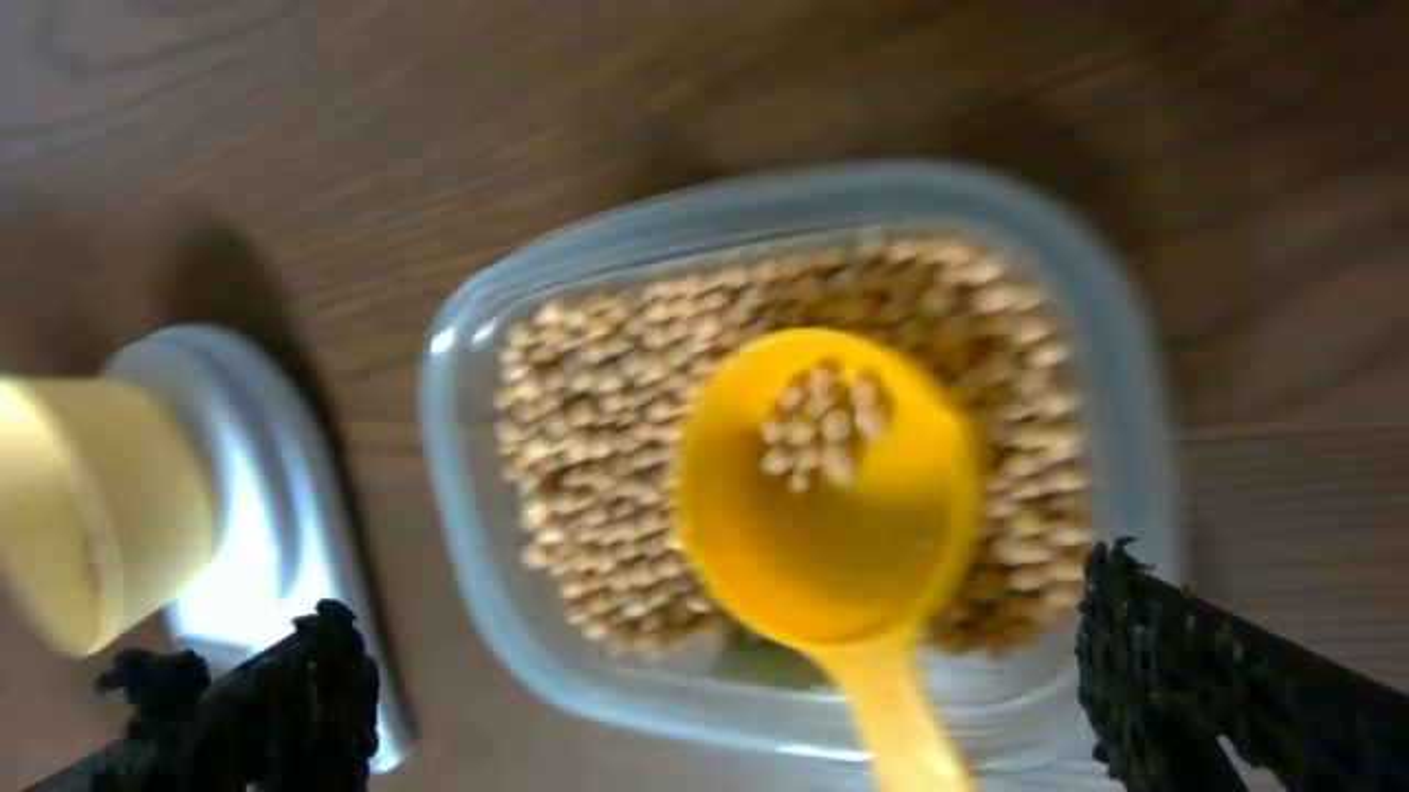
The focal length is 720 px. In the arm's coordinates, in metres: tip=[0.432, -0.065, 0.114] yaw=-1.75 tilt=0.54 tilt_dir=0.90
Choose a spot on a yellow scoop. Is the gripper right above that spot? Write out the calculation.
Yellow scoop: pixel (833, 564)
Going straight down, the gripper lands at: (855, 494)
Gap right in the picture ≈ -0.002 m
Gap up in the picture ≈ -0.015 m
Picture right, in the arm's axes = (cos(yaw), sin(yaw)) = (cos(-1.75), sin(-1.75)) = (-0.178, -0.984)
Picture up, in the arm's axes = (-sin(yaw), cos(yaw)) = (0.984, -0.178)
Move = gap right · picture right + gap up · picture up = -0.002 · (-0.178, -0.984) + (-0.015) · (0.984, -0.178) = (-0.014, 0.005) m
Target = tip + move = (0.432, -0.065) + (-0.014, 0.005) = (0.418, -0.060) m
Distance to move = √((-0.014)² + 0.005²) = 0.015 m
Lined up (within 0.02 m)? 0.015 < 0.02, so yes
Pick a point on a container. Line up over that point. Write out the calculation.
Container: pixel (721, 223)
Going straight down, the gripper lands at: (855, 494)
Gap right in the picture ≈ -0.025 m
Gap up in the picture ≈ 0.059 m
Picture right, in the arm's axes = (cos(yaw), sin(yaw)) = (cos(-1.75), sin(-1.75)) = (-0.178, -0.984)
Picture up, in the arm's axes = (-sin(yaw), cos(yaw)) = (0.984, -0.178)
Move = gap right · picture right + gap up · picture up = -0.025 · (-0.178, -0.984) + 0.059 · (0.984, -0.178) = (0.063, 0.014) m
Target = tip + move = (0.432, -0.065) + (0.063, 0.014) = (0.495, -0.051) m
Distance to move = √(0.063² + 0.014²) = 0.065 m
Already lined up (within 0.02 m)? 0.065 ≥ 0.02, so no
